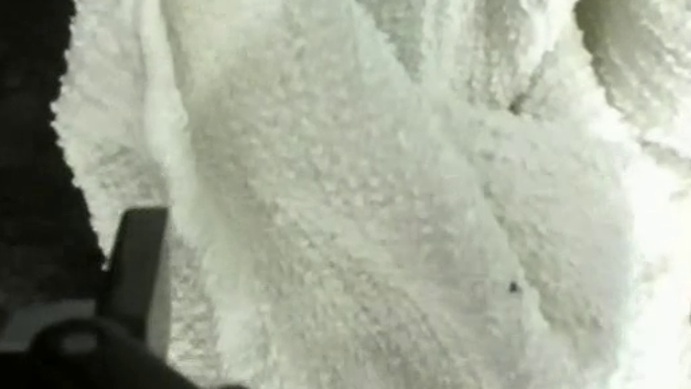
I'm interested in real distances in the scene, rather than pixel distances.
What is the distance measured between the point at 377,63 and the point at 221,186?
0.124ft

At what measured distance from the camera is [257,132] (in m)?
0.180

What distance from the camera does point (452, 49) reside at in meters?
0.193

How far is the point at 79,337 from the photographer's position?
0.371ft

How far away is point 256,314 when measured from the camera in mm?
190

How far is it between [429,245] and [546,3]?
5.1 cm

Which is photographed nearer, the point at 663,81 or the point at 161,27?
the point at 161,27

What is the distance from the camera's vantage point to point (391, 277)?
7.19 inches

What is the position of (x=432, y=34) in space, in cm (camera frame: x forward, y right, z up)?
(19.0, 1.6, 3.1)

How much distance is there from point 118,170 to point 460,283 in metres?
0.071

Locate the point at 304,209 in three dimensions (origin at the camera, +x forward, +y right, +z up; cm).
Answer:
(18.2, -0.8, -0.3)

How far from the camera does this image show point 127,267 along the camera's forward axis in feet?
0.436

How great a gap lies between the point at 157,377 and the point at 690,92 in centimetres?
13.5

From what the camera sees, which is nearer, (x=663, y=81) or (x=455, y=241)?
(x=455, y=241)

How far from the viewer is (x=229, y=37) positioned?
0.177 metres

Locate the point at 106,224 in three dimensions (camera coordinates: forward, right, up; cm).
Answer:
(20.3, -5.0, -0.6)

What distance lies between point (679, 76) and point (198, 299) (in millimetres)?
103

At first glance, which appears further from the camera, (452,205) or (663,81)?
(663,81)

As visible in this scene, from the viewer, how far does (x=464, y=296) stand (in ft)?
0.597

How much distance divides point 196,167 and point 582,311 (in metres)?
0.077

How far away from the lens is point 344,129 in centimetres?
17.7
